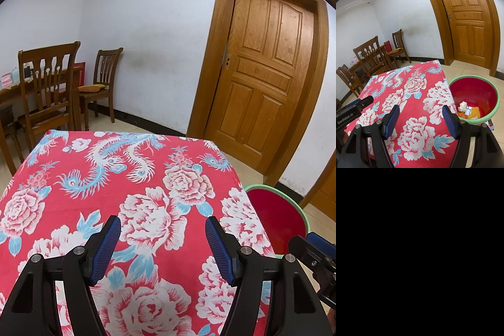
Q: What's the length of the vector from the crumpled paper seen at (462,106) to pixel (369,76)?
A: approximately 126.9 centimeters
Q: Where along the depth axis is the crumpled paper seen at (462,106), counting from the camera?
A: approximately 42.1 centimeters
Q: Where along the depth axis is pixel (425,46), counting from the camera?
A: approximately 151.3 centimeters
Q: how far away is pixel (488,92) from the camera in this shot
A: approximately 27.8 centimeters
